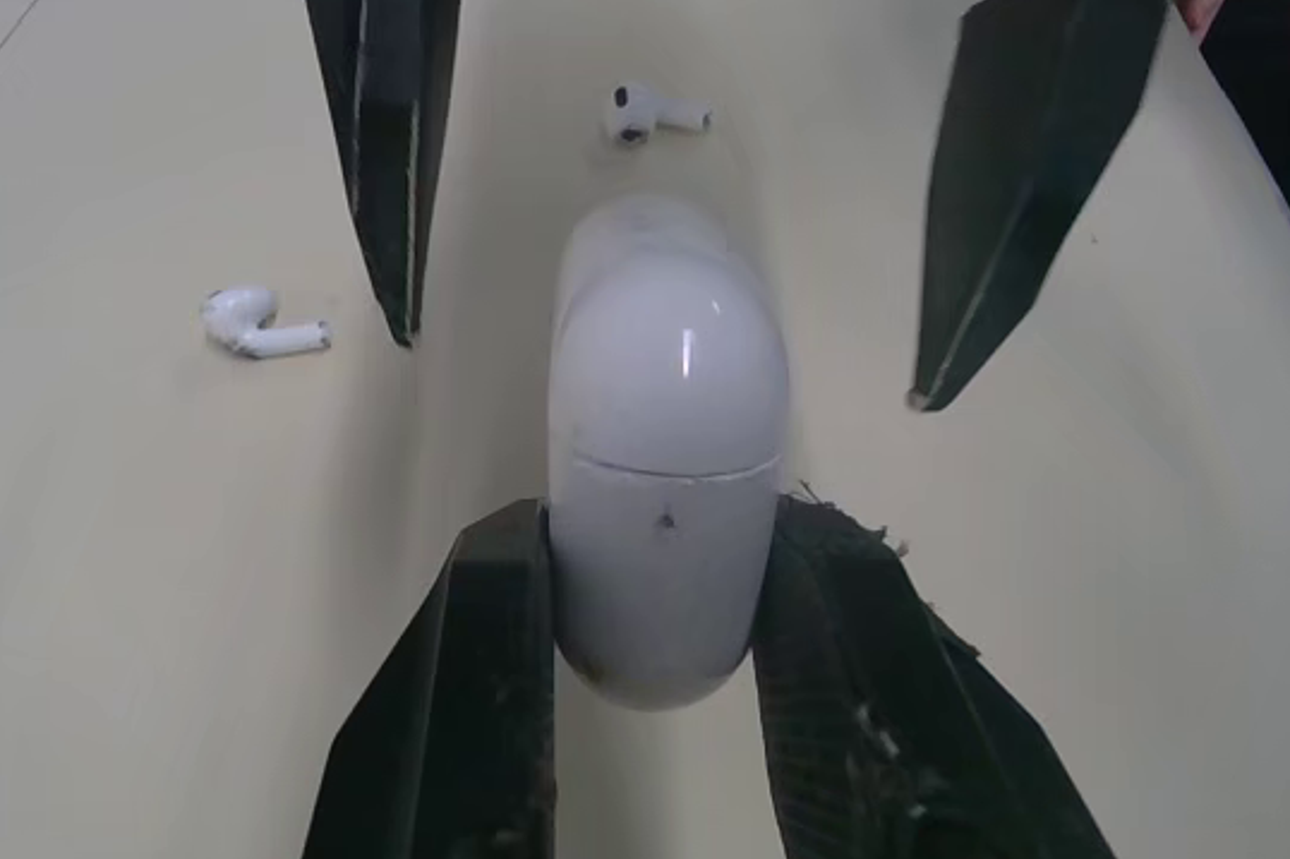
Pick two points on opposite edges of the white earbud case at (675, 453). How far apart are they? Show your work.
True size ≈ 2.0 cm
Edge pixels: (547, 453), (782, 453)
Size in the image = 782 - 547 = 235 px
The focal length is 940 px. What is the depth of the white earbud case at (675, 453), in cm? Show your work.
Depth = focal length · true size / size in the image = 940 · 2.0 / 235 = 8.0 cm
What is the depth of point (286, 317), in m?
0.233
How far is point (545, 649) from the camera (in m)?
0.071
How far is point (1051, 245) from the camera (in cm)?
10.1
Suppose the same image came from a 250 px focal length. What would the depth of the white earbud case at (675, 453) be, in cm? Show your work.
Depth = focal length · true size / size in the image = 250 · 2.0 / 235 = 2.1 cm
